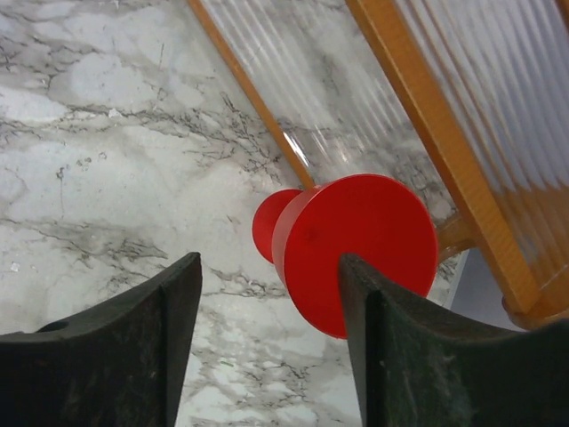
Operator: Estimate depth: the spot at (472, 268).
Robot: 39.1 cm
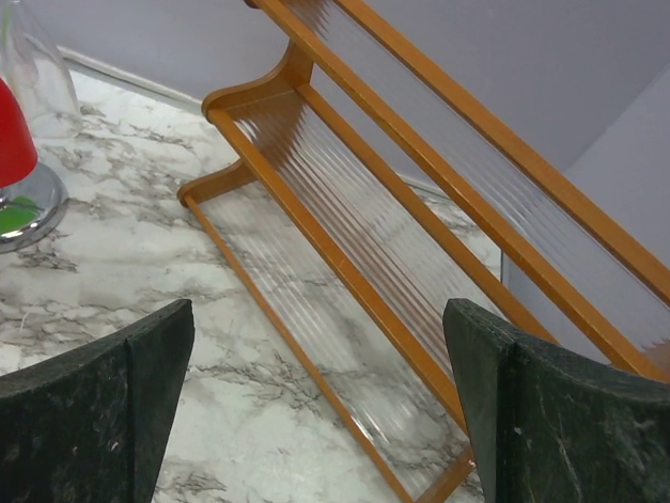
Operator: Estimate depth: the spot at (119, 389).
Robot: 9.6 cm
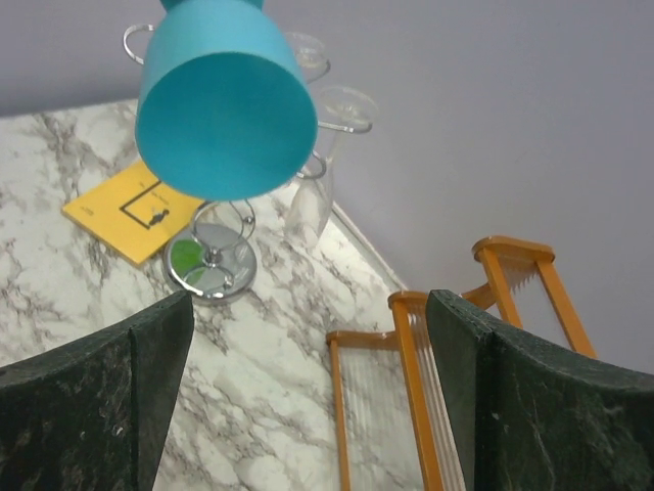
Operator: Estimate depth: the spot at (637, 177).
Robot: 46.9 cm
